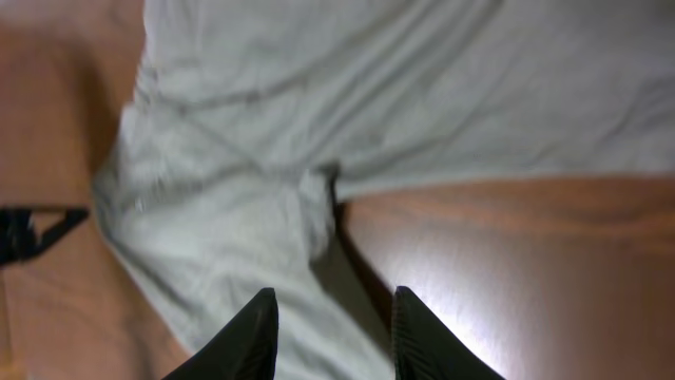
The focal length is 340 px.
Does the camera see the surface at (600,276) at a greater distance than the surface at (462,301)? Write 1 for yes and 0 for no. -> 0
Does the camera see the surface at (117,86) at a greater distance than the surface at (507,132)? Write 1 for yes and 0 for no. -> 1
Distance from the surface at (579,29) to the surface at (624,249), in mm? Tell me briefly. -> Around 148 mm.
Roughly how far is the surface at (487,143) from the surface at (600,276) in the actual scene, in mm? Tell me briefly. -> 118 mm or so.
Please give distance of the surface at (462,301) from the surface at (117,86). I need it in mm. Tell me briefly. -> Just about 514 mm.
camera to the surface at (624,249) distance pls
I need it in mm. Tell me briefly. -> Looks like 224 mm.
